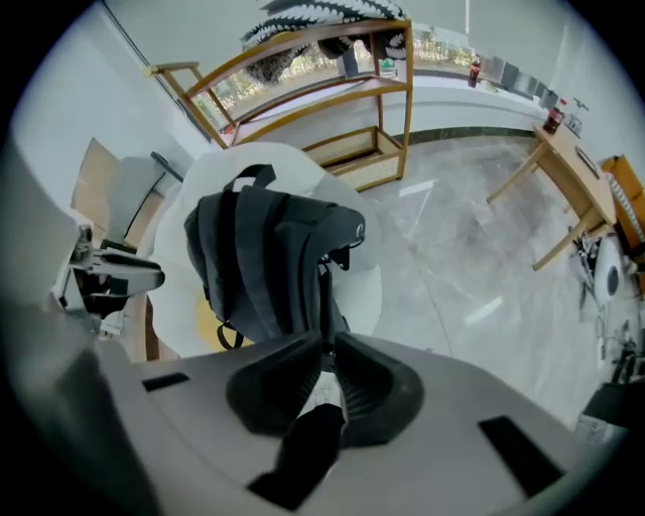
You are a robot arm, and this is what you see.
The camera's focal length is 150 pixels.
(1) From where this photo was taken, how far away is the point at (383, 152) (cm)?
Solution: ~69.1 cm.
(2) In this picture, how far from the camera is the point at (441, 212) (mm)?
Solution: ~590 mm.
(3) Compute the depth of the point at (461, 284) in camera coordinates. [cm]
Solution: ~47.7 cm.
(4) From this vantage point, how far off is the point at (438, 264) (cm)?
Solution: ~52.8 cm.
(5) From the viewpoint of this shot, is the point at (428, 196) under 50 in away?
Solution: Yes.
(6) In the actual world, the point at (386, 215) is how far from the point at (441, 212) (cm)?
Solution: ~27.1 cm.
